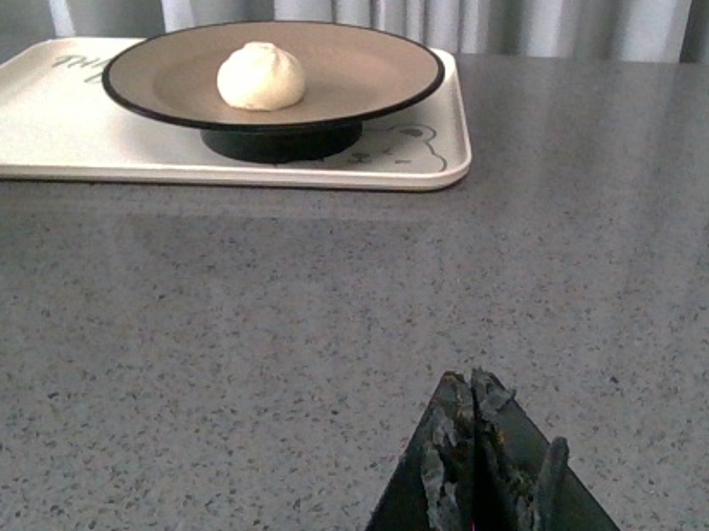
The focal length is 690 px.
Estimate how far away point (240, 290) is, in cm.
32.7
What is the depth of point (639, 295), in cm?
33.2
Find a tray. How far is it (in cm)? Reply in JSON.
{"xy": [31, 118], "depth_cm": 50.0}
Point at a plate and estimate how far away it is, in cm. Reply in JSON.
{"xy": [376, 74], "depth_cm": 51.0}
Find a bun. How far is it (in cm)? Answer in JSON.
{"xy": [263, 78], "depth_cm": 44.7}
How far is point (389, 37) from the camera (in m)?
0.540
